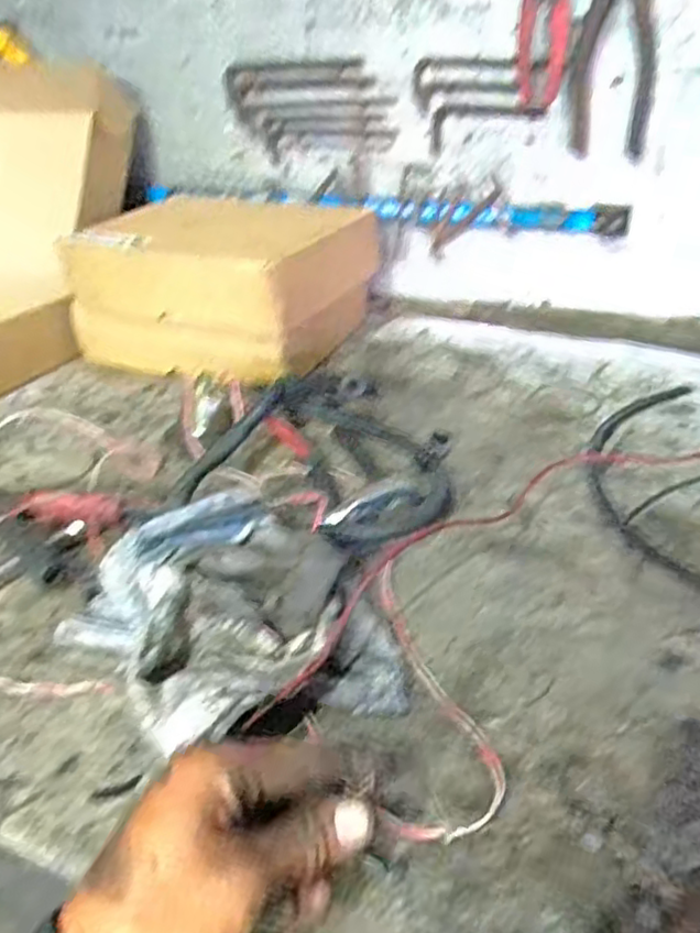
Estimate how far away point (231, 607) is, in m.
0.413
